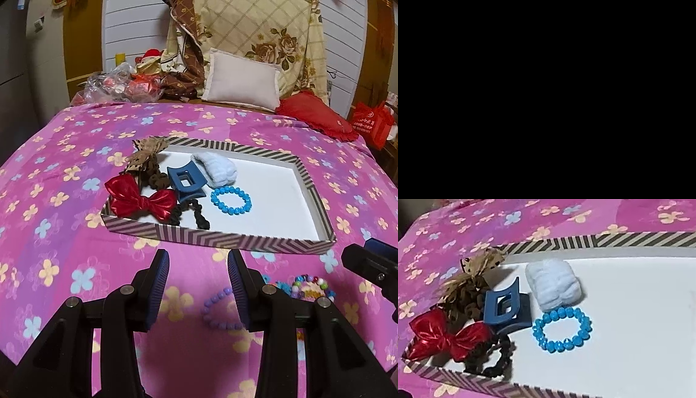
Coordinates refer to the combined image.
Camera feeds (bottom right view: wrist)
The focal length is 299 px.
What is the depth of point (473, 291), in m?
0.370
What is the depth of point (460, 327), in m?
0.382
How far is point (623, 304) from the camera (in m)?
0.317
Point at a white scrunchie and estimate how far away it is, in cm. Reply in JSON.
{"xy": [556, 284], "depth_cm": 32.5}
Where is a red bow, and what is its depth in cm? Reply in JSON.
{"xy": [446, 336], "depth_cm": 33.4}
